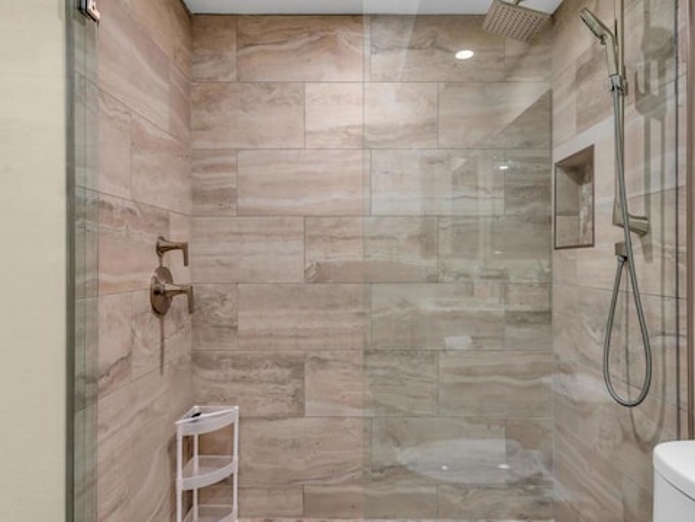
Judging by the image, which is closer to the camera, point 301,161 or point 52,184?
point 52,184

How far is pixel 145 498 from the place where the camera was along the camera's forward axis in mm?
1497

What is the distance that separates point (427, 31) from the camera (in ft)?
3.87

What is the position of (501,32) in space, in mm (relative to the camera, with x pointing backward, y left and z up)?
(-1124, -411, 606)

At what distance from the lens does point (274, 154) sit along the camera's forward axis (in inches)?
75.8

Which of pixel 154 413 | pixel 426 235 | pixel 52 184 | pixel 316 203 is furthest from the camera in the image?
pixel 316 203

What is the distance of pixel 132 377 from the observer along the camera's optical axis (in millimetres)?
1425

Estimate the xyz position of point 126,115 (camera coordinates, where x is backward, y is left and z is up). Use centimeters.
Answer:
(-140, 69, 46)

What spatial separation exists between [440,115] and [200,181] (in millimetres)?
1196

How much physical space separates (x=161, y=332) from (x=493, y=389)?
3.92 feet

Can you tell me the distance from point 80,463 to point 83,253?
0.50 m

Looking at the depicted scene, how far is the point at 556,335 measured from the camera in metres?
1.15

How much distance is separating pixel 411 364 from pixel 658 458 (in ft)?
1.97

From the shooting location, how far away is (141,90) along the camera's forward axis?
149 cm

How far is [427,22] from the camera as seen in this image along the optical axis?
1.18m

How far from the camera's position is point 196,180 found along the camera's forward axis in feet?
6.39

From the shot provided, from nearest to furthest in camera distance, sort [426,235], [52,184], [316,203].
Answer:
[52,184], [426,235], [316,203]

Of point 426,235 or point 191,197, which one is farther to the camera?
point 191,197

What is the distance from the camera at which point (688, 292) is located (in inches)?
40.5

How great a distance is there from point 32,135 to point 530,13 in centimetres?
123

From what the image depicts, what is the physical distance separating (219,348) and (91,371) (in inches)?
33.5

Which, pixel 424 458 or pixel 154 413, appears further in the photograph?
pixel 154 413

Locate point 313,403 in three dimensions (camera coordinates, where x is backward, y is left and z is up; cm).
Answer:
(-191, 15, -63)
